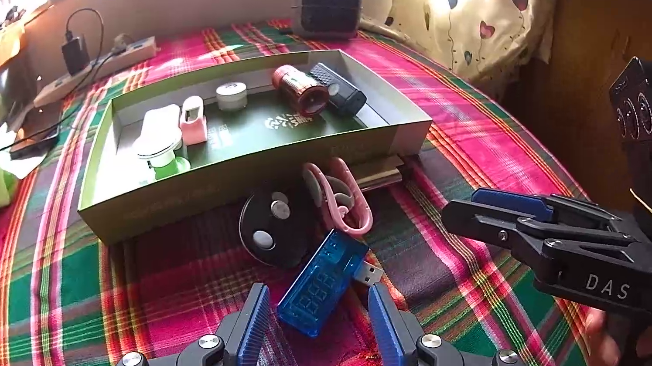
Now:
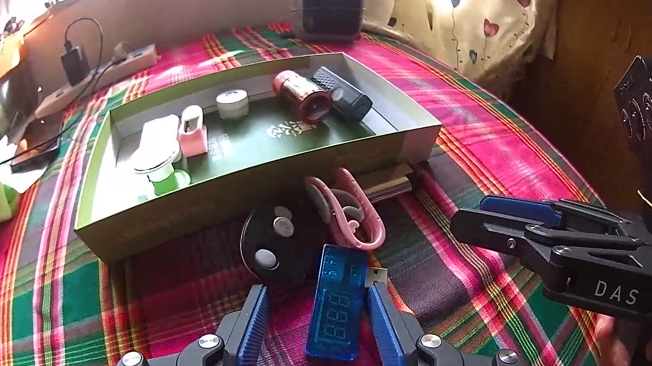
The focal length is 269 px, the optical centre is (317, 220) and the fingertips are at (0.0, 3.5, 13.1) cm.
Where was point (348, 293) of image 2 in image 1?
[341, 278]
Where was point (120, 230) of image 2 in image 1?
[121, 212]
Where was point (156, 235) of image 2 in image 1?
[156, 218]
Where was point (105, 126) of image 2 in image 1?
[107, 114]
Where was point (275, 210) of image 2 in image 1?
[272, 195]
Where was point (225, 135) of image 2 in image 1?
[224, 125]
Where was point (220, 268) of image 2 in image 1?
[218, 249]
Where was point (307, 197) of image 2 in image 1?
[303, 183]
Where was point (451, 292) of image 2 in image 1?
[438, 277]
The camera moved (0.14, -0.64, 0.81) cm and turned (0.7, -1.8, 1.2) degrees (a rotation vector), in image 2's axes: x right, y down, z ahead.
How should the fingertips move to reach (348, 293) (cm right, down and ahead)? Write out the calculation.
Match in image 1: (341, 278)
Lens distortion: too large to triangulate
Estimated depth ≈ 11.6 cm
Right of the camera ≈ 1.4 cm
Down from the camera ≈ 3.3 cm
From the fingertips = (right, down, depth) − fingertips = (1.4, 3.3, 11.6) − (0.0, 3.5, 13.1) = (1.4, -0.2, -1.5) cm
Between the fingers? yes
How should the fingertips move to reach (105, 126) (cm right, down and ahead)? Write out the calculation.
Match in image 1: (107, 114)
Lens distortion: too large to triangulate
Estimated depth ≈ 16.3 cm
Right of the camera ≈ -17.7 cm
Down from the camera ≈ -7.9 cm
From the fingertips = (right, down, depth) − fingertips = (-17.7, -7.9, 16.3) − (0.0, 3.5, 13.1) = (-17.7, -11.4, 3.2) cm
Between the fingers? no
